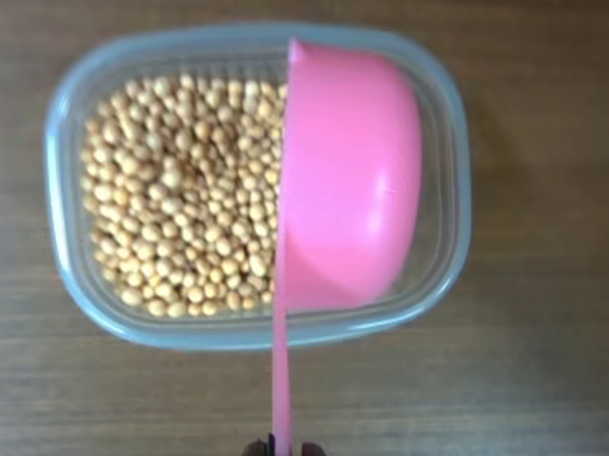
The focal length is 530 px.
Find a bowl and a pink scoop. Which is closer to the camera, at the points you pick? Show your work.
Bowl: at (237, 51), depth ≈ 19.7 cm
Pink scoop: at (350, 184), depth ≈ 10.4 cm
Depths: 10.4 < 19.7
Closer: pink scoop
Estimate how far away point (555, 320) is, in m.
0.297
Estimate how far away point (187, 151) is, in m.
0.210
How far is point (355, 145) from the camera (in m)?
0.103
